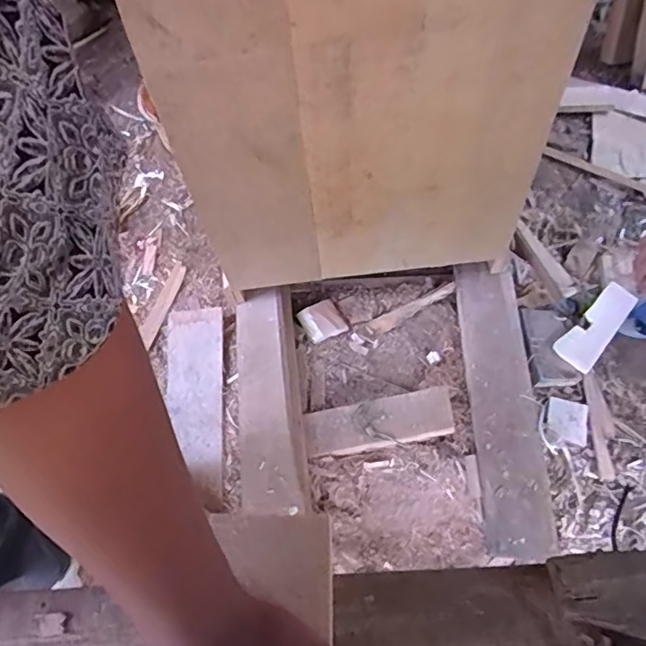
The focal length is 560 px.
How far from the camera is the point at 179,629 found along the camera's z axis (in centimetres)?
31.0

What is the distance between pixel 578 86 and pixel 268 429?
168.7cm

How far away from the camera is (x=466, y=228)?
1.169 m

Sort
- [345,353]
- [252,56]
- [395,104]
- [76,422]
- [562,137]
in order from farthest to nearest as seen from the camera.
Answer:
[562,137] → [345,353] → [395,104] → [252,56] → [76,422]

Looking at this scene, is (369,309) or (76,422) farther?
(369,309)

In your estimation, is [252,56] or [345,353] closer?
[252,56]

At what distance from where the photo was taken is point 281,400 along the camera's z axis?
116.7 cm

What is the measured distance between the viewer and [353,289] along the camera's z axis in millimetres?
1367

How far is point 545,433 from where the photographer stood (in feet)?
3.815

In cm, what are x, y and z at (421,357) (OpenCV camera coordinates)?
(22.9, 8.1, 130.2)

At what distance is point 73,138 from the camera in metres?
0.209

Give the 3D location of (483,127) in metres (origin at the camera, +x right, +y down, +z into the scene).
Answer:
(0.278, -0.338, 0.966)

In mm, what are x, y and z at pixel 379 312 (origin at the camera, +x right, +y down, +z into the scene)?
(136, -24, 1340)

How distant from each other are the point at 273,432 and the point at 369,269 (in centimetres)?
40.1

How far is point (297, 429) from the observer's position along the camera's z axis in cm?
115.5

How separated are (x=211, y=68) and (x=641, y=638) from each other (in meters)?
0.788

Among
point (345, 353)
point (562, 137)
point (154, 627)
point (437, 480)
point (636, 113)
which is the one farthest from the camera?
point (636, 113)

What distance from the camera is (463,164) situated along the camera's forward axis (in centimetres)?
103.8

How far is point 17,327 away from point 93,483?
3.44 inches

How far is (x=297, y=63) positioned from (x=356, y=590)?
2.220 feet

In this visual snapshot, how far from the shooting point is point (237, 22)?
69.7 cm

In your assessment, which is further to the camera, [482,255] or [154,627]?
[482,255]

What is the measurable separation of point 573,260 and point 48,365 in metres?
1.493
